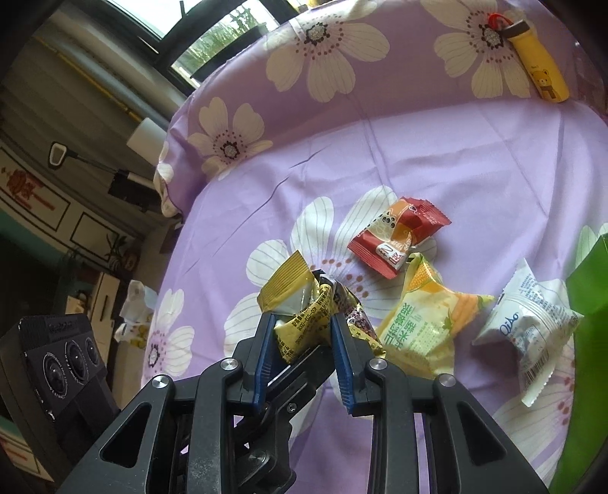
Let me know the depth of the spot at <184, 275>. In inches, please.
14.6 in
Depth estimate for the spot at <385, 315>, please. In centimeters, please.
18.2 cm
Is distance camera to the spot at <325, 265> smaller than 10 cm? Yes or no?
no
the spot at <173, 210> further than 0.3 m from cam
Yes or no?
yes
